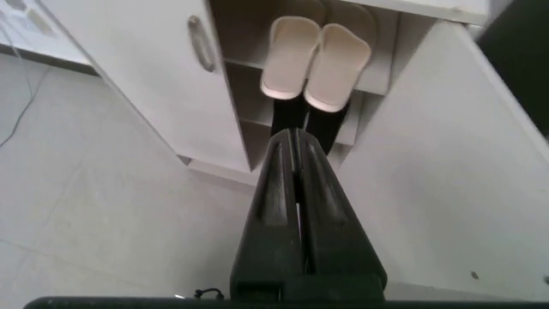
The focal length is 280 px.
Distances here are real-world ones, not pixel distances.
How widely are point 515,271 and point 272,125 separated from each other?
0.549 m

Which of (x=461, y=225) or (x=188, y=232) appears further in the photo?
(x=188, y=232)

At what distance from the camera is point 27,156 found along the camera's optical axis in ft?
3.810

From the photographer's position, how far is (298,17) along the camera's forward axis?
0.515 meters

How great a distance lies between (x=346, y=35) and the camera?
50.8 cm

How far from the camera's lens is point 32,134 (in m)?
1.194

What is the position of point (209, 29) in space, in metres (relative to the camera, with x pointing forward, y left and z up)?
(0.379, 0.084, 0.167)

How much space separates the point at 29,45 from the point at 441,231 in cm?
161.7

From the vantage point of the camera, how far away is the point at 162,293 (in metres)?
0.964

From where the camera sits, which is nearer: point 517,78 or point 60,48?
point 517,78

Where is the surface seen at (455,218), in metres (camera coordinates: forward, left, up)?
(0.338, -0.222, -0.079)

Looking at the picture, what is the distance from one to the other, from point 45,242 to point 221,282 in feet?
2.226

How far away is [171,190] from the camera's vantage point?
109.6 centimetres

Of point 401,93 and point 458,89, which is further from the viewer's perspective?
point 401,93

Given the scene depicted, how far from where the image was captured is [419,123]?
0.363 m

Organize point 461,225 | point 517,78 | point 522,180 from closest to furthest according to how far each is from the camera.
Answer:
point 522,180 < point 461,225 < point 517,78

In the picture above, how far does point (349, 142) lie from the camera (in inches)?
28.61

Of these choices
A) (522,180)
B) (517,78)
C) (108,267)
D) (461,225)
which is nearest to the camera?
(522,180)

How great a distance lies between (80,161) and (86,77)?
1.327 feet

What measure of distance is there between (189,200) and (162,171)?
0.542 feet

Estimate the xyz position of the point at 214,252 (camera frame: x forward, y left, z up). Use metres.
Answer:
(1.020, 0.210, -0.361)

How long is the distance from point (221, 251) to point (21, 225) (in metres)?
0.778

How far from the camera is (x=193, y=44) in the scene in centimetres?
39.3
